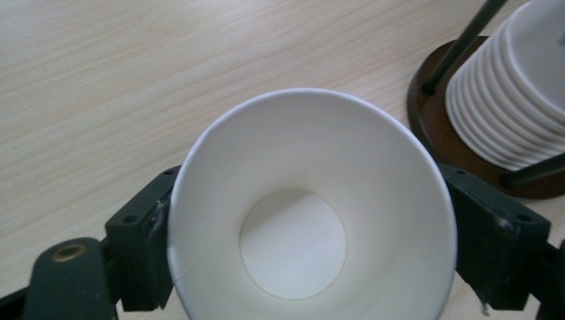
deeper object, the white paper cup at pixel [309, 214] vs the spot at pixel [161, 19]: spot at pixel [161, 19]
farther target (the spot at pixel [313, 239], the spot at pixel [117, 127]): spot at pixel [117, 127]
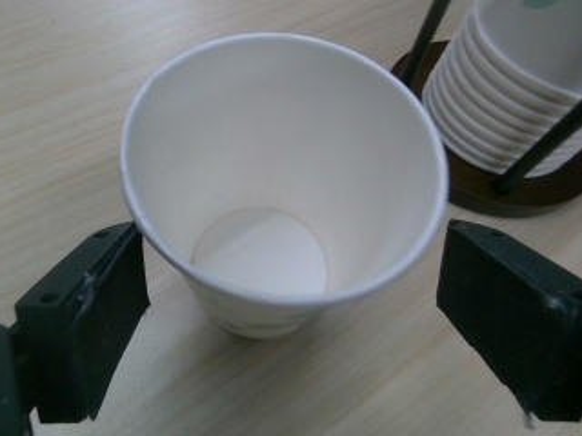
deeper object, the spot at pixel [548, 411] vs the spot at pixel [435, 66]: spot at pixel [435, 66]
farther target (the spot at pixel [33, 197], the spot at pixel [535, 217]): spot at pixel [535, 217]
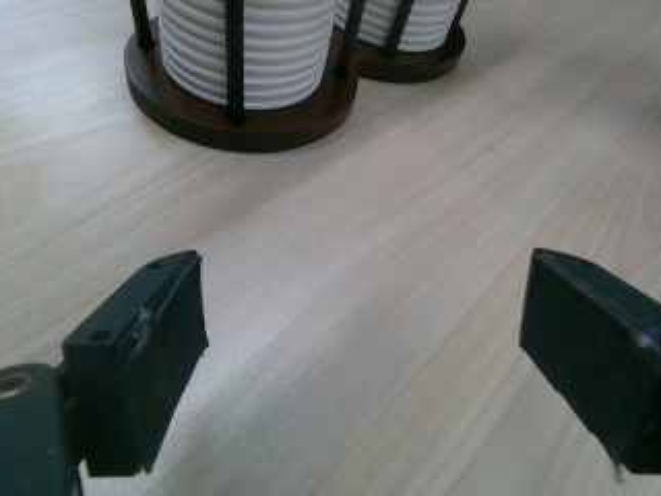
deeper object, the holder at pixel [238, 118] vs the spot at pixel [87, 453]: holder at pixel [238, 118]
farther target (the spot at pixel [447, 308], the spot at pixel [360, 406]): spot at pixel [447, 308]
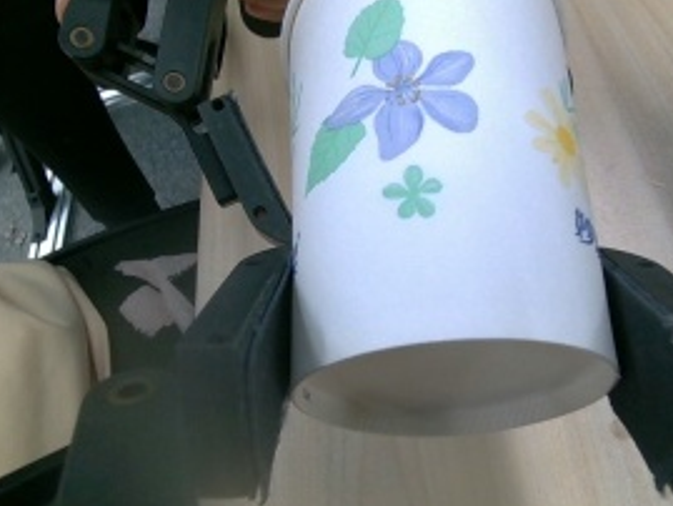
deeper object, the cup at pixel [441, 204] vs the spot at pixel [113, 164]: spot at pixel [113, 164]
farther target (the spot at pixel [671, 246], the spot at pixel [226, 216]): spot at pixel [226, 216]
